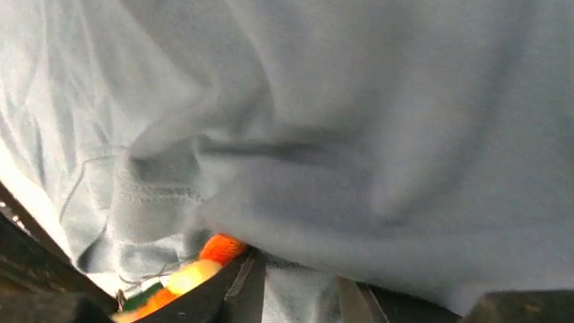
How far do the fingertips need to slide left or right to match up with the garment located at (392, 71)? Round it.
That's 0.02 meters right.

